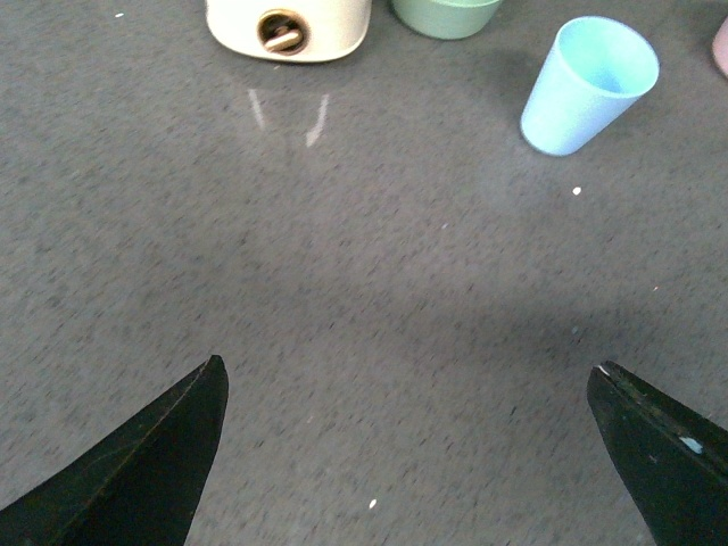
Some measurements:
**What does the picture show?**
Two dark gripper fingers reach over a speckled dark grey surface, with a light blue cup, a green round item, a cream object with a brass-coloured fitting and a bit of something pink along the far edge.

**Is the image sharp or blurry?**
Fairly sharp, slightly soft

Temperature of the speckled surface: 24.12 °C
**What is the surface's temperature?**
The speckled surface is at 24.12 °C.

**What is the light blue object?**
It is a plain cup with an open top.

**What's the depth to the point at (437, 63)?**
roughly 40.0 cm

